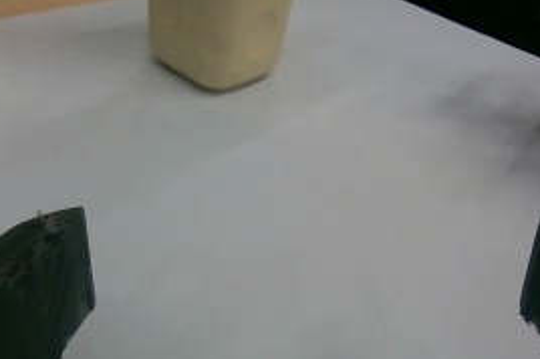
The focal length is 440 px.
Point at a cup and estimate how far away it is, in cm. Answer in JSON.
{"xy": [218, 23], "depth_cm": 27.8}
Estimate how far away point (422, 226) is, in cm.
25.7
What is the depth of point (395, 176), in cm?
28.9
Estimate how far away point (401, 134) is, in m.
0.33
